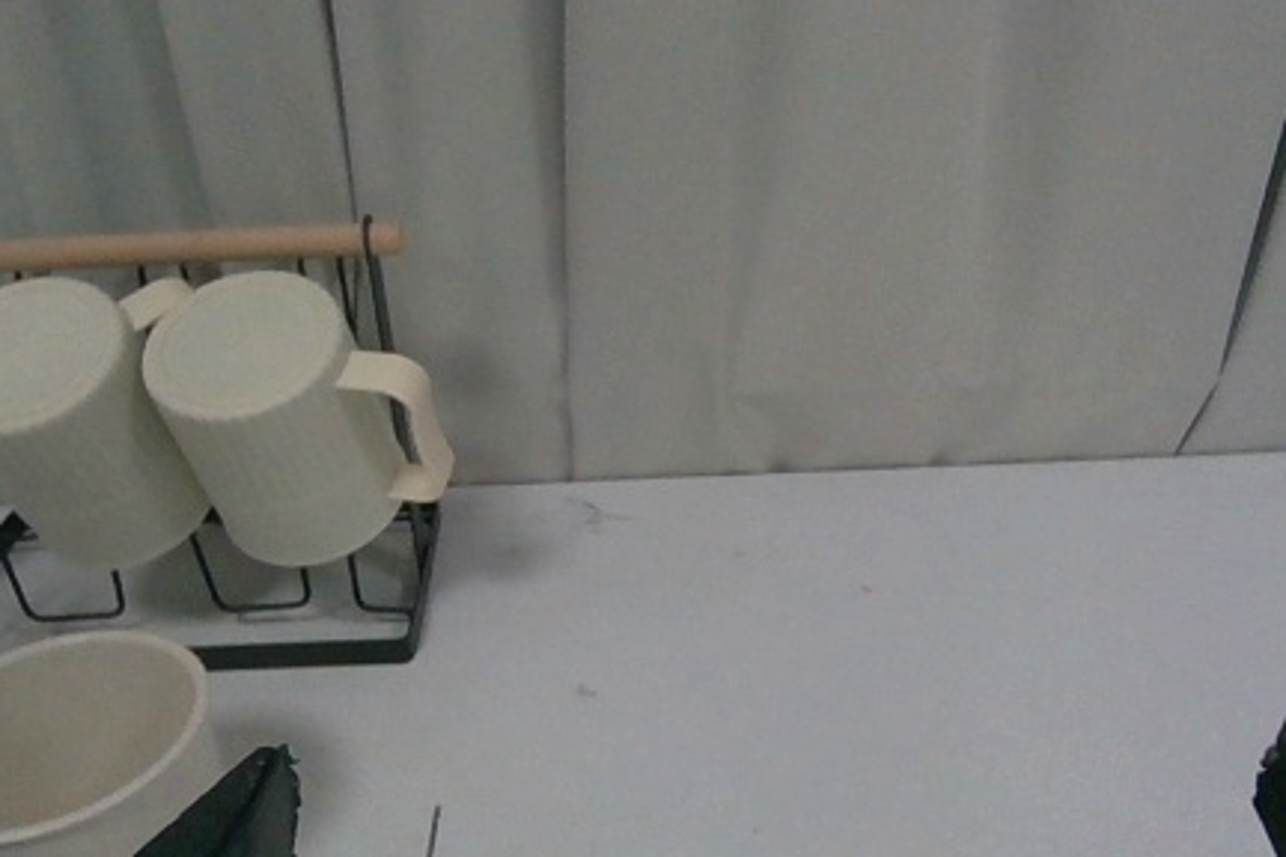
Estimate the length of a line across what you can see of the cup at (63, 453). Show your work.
Actual size ≈ 11.6 cm
Edges: (49, 277), (73, 561)
Size in the image = sqrt((73 - 49)^2 + (561 - 277)^2) = 285 px
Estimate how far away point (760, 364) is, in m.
0.612
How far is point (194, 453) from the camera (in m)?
0.444
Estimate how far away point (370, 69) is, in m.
0.496
